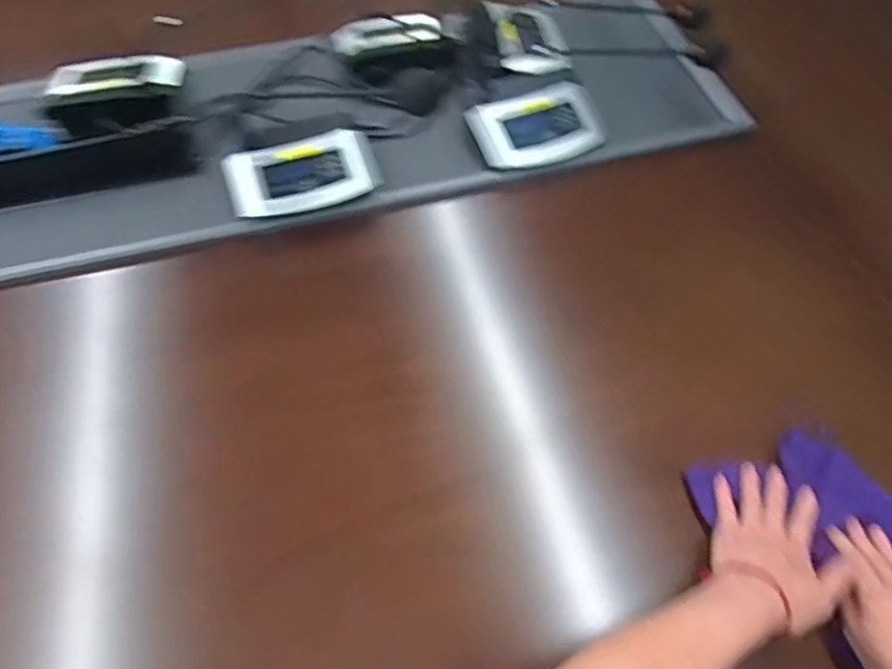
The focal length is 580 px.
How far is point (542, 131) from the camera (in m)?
0.86
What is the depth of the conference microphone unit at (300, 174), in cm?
81.1
